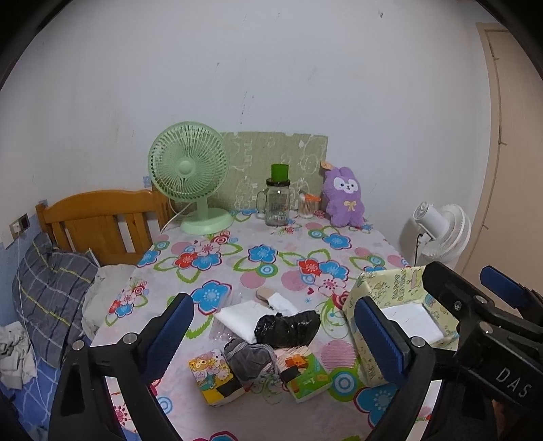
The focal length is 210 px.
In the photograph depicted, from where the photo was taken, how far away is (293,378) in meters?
0.218

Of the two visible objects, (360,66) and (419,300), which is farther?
(360,66)

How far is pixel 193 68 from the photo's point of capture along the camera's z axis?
0.490 metres

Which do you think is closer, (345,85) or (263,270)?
(263,270)

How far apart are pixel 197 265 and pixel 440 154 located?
108.8 cm

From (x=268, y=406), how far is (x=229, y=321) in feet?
0.427

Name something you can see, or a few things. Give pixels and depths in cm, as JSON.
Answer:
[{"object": "wooden headboard", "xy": [98, 217], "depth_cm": 66.5}, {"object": "flowered table", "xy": [272, 258], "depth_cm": 49.7}, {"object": "green desk fan", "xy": [188, 170], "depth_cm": 45.0}, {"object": "black crumpled bag", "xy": [287, 327], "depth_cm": 26.0}, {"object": "white packet", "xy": [241, 319], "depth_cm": 26.9}, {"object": "grey pouch", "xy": [249, 360], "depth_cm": 23.1}]

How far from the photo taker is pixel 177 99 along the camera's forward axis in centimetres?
53.9

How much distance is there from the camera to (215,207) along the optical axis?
748mm

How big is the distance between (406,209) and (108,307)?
116.7 centimetres

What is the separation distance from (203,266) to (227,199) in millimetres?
345

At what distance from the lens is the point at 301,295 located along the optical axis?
38.7 centimetres

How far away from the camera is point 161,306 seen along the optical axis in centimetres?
34.0

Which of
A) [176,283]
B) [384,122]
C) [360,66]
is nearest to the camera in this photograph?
[176,283]

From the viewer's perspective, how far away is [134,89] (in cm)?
48.2

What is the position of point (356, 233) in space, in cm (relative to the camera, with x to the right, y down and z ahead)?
(25.7, -1.0, 61.6)

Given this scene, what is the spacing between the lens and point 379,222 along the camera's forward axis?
834 mm

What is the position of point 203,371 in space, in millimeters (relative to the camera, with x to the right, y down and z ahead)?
(-92, 175, 219)
